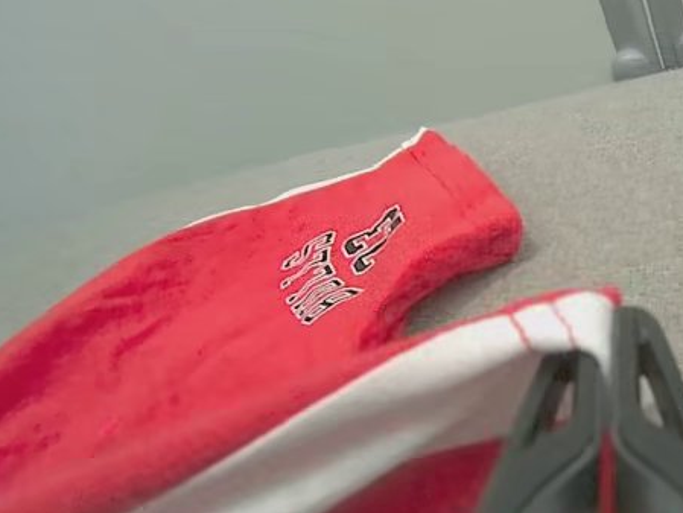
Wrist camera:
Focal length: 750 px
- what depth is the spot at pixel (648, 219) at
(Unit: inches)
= 11
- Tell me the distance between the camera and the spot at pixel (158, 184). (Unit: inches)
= 41
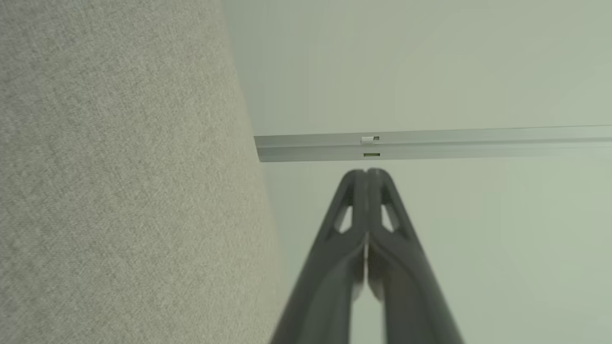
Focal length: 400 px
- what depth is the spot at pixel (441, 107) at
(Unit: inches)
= 27
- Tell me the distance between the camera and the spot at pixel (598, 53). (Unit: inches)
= 22
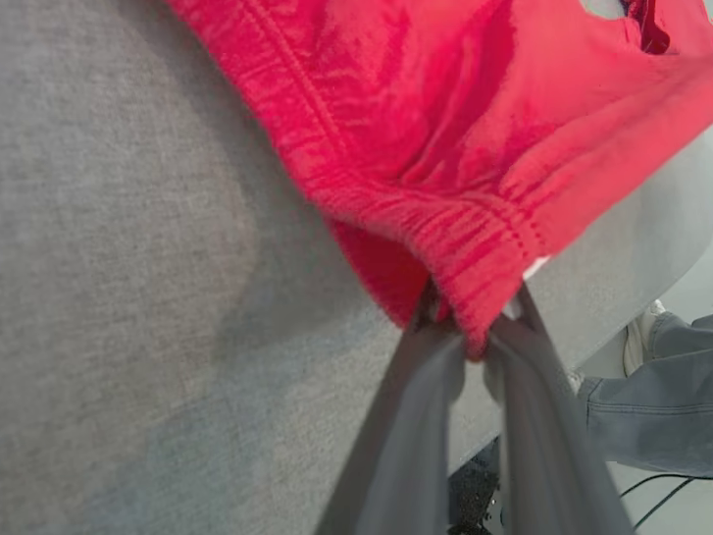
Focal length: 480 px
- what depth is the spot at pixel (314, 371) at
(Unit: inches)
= 6
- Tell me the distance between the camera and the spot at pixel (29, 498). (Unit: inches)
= 5
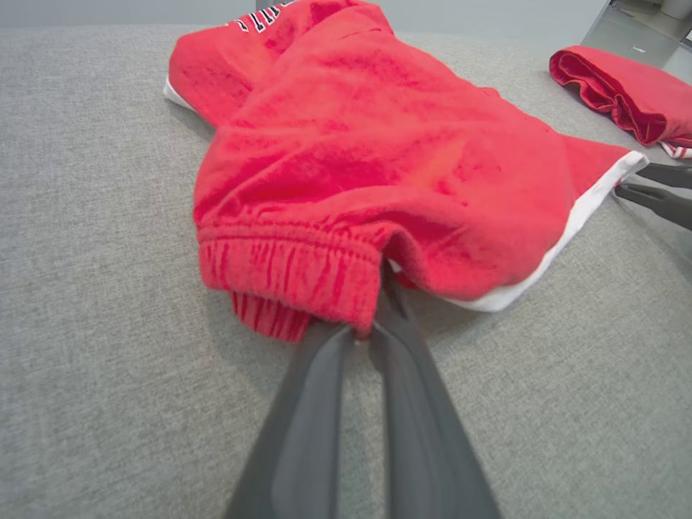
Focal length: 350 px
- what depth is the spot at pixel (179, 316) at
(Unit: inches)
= 5
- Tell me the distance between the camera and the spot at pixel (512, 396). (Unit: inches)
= 6
